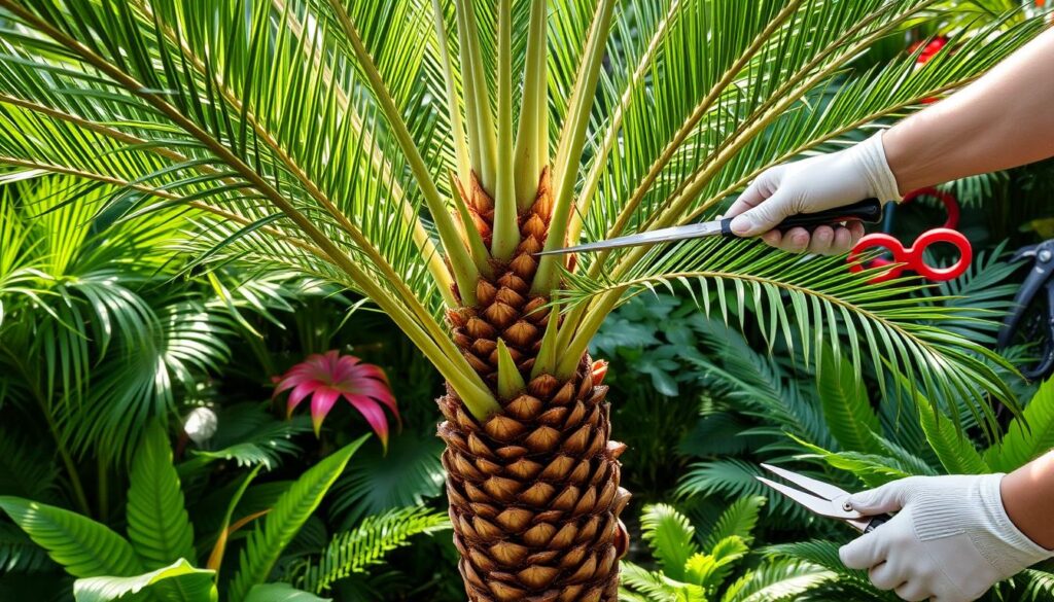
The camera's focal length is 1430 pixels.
sensor-to-white glove located at 815,198 distance: 4.7 feet.
sensor-to-point 491,310 distance: 4.9 feet.
sensor-to-garden scissors located at 726,226 distance: 4.7 feet.
sensor-to-red-handled scissors located at 918,246 distance: 5.3 feet.
sensor-to-black tool handle located at 824,217 distance: 4.7 feet.
